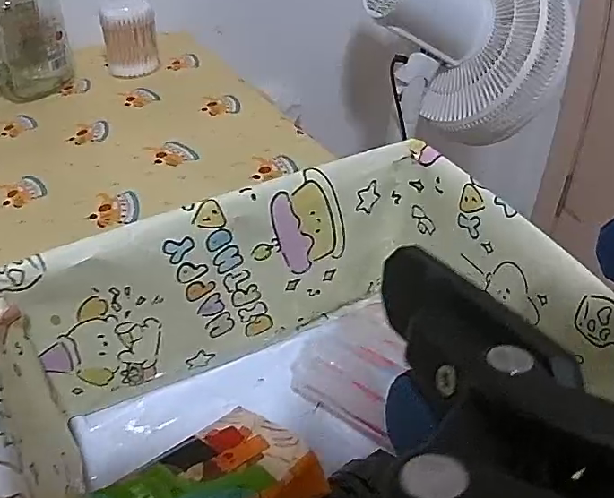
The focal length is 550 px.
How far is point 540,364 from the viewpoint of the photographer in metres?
0.08

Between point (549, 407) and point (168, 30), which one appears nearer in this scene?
point (549, 407)

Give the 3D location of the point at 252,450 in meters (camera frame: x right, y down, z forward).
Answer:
(-0.017, 0.071, 0.186)

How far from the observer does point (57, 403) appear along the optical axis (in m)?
0.20

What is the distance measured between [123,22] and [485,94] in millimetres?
440

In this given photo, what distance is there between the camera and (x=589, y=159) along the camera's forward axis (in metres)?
1.14

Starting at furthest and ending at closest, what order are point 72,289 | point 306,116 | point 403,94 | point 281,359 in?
point 306,116 > point 403,94 > point 281,359 > point 72,289

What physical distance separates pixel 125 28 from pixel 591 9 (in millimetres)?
970

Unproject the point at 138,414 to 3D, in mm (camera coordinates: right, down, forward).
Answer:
(-70, 73, 225)

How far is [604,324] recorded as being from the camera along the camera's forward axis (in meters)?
0.17

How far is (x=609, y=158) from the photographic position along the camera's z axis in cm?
108.8

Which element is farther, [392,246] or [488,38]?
[488,38]

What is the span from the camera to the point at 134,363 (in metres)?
0.21

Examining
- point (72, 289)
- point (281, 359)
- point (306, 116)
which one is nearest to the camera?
point (72, 289)

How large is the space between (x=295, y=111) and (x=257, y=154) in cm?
43.9

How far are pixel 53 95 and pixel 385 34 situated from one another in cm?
54.9

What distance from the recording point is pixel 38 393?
0.17 metres

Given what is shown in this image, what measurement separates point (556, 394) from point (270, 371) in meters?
0.19

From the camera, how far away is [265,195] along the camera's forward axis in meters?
0.21

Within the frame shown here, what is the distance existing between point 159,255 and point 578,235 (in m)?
1.29

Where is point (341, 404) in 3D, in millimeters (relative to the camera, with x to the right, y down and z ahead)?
(16, 65, 229)

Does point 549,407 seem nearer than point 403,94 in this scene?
Yes

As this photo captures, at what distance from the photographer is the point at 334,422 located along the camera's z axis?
0.23m
